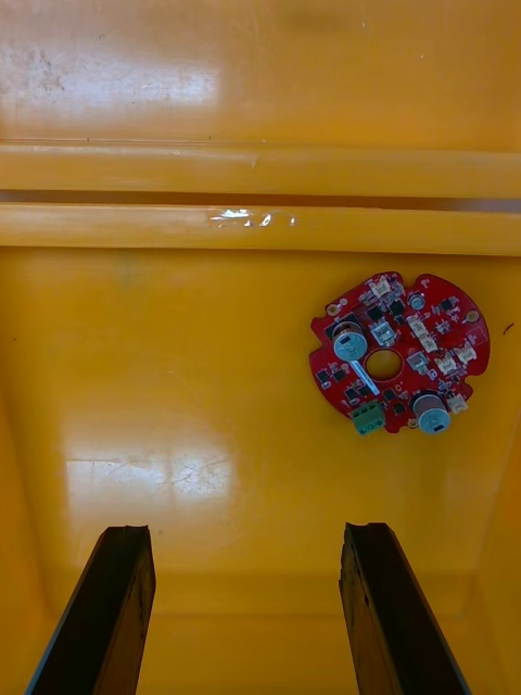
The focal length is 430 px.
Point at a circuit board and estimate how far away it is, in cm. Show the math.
Location: (436, 337)
Endpoints: (311, 353), (488, 351)
Apparent span = sqrt((488 - 311)^2 + (353 - 351)^2) = 177 px
Actual span: about 9.1 cm
Distance from the camera = focal length * actual span / apparent span = 430 * 9.1 / 177 = 22.1 cm
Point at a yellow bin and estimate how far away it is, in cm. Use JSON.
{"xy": [168, 228], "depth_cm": 15.0}
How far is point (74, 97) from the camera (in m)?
0.193
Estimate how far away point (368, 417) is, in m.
0.234
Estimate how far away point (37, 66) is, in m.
0.189
